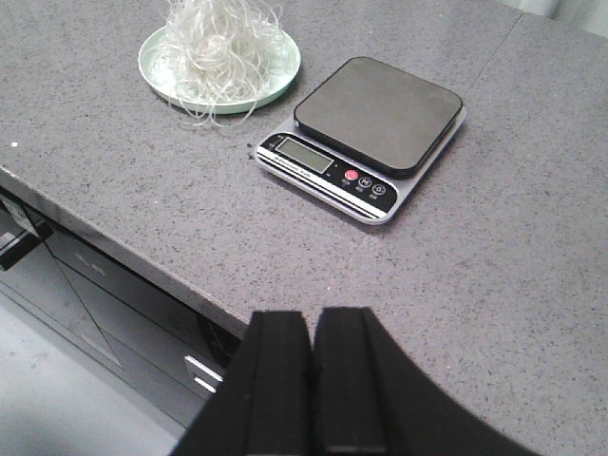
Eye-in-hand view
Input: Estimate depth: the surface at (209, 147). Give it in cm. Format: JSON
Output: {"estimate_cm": 47.5}
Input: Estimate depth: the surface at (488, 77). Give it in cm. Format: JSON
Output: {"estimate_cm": 58.4}
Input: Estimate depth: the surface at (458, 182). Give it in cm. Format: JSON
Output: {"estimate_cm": 46.4}
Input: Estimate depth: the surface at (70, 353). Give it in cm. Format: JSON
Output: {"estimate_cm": 117.8}
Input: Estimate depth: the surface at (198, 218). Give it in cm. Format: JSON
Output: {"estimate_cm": 41.7}
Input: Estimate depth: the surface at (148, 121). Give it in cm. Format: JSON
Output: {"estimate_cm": 49.5}
